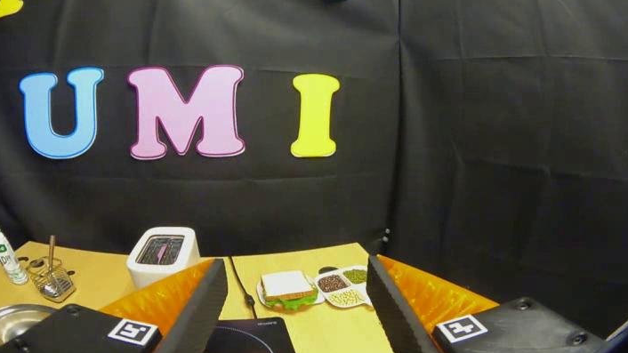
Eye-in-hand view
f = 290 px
Which has the larger depth value, the spot at (219,19) or the spot at (148,245)?
spot at (219,19)
Less than 0.7 m from the camera: is that where the spot at (262,339) is?
Yes.
How far from the spot at (333,129) is the spot at (445,155), in m? Leave out the unit.
0.436
How far back from the lens is the spot at (116,223), in m? Leave out the unit.
0.816
